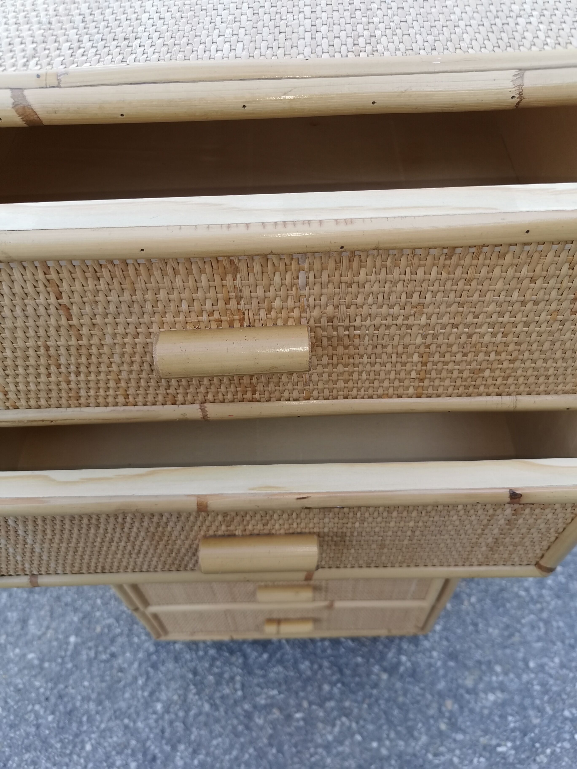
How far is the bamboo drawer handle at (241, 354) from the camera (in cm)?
35.0
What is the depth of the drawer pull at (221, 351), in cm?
35.0
